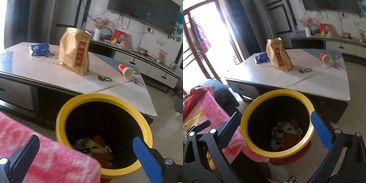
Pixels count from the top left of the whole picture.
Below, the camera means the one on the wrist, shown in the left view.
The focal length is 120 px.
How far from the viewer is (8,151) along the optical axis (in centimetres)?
12.9

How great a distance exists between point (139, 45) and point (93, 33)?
2.842ft

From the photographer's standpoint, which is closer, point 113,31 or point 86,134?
point 86,134

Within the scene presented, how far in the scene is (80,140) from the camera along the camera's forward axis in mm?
444

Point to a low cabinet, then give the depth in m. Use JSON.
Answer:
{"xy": [149, 64], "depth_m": 1.693}

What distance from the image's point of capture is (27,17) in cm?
138.9

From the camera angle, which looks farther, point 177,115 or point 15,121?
point 177,115

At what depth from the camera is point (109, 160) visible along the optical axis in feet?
1.33

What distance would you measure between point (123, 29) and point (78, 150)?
2066 millimetres

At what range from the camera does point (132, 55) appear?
1687mm

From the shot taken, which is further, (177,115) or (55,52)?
(177,115)

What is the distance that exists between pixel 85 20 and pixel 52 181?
2.30 meters

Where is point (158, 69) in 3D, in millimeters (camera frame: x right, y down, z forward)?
(1121, -391, 1691)

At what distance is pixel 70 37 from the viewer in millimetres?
590

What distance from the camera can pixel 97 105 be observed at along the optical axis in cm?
39.5

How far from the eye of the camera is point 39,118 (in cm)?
70.8

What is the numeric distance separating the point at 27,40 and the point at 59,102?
171.4 centimetres

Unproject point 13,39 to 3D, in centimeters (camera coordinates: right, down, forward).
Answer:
(-113.7, -82.1, 131.5)
